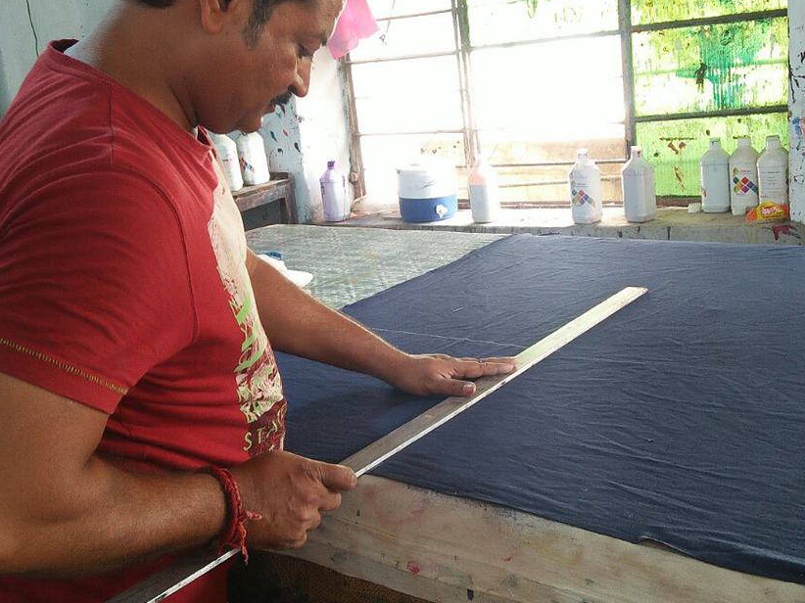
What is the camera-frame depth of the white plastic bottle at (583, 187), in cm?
376.2
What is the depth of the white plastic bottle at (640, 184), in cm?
365.2
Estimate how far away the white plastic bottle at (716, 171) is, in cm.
360.2
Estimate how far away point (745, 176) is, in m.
3.525
